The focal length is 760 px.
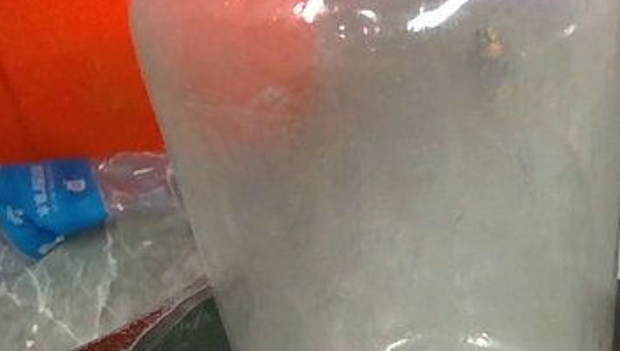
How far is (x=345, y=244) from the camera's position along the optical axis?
9.8 centimetres

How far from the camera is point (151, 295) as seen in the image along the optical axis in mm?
492

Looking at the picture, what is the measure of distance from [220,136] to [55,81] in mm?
444

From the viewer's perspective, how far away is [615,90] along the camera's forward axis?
0.319 feet

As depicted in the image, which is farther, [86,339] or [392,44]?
[86,339]

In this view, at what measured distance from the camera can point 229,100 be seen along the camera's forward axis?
0.304 ft

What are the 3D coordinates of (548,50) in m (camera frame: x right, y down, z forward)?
(0.028, -0.015, 0.086)

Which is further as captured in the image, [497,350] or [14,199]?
[14,199]

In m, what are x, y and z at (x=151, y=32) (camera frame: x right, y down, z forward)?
(-0.018, -0.017, 0.098)

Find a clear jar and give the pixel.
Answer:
(385, 216)

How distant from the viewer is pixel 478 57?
8.4 centimetres

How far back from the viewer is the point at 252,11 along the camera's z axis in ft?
0.285

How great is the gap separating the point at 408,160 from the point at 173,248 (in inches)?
17.47

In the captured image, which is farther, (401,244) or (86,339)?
(86,339)

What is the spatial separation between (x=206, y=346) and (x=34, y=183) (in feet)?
1.312

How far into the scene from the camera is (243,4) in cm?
8.8

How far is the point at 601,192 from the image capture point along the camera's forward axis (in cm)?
10.3
